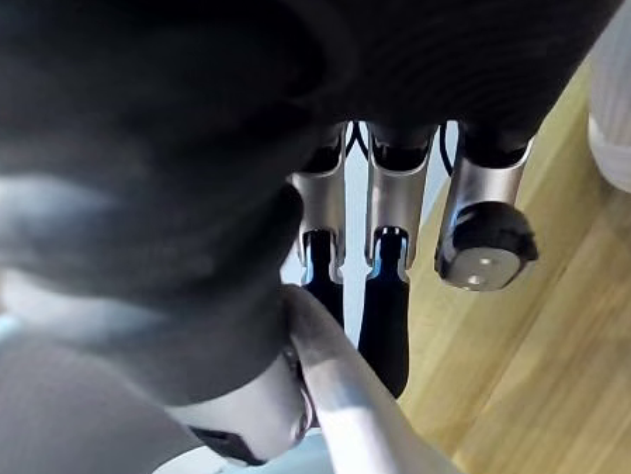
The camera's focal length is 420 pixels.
Q1. Which sits closer to the camera, the point at (499, 245) or the point at (103, 6), in this frame?
A1. the point at (103, 6)

Q2. How much distance separates the camera from the point at (336, 259)? Answer in centimetres.
A2. 14.0 cm

Q3. I'd like the distance from the camera to the point at (30, 346). Answer in centimetres.
A3. 9.9 cm

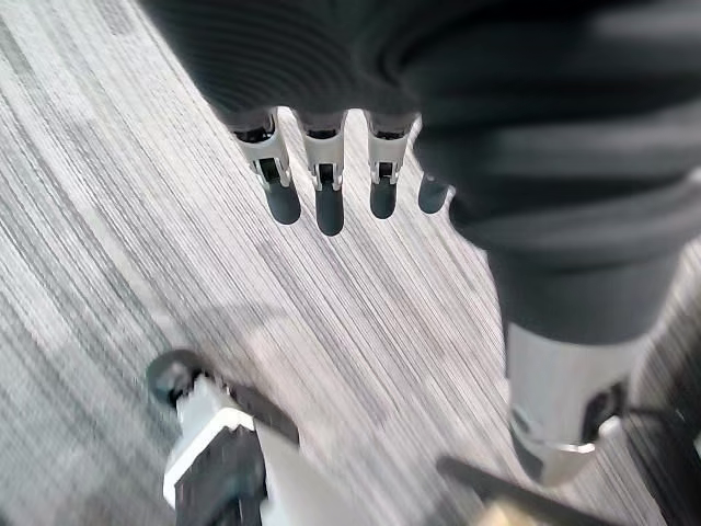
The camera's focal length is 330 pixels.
Q4. Which sits closer to the camera, the point at (565, 136) or the point at (318, 136), in this frame?
A4. the point at (565, 136)

Q5. How much distance separates the camera from the point at (440, 60)? Answer in centimetres.
A5. 4.5 cm

Q6. I'd like the distance from the camera to the point at (651, 300). Answer in centimetres.
A6. 4.9 cm

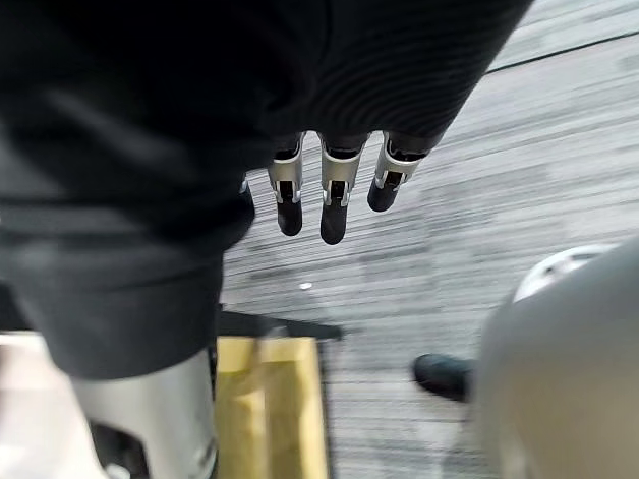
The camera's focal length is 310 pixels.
Q7. Which sits closer to the camera, the point at (333, 421) or the point at (606, 430), in this frame?
A7. the point at (606, 430)

Q8. How much distance separates the camera from the point at (15, 464)? Answer in centimetres.
A8. 16.6 cm

Q9. I'd like the distance from the camera to the point at (552, 220). Answer in centimetres.
A9. 51.7 cm

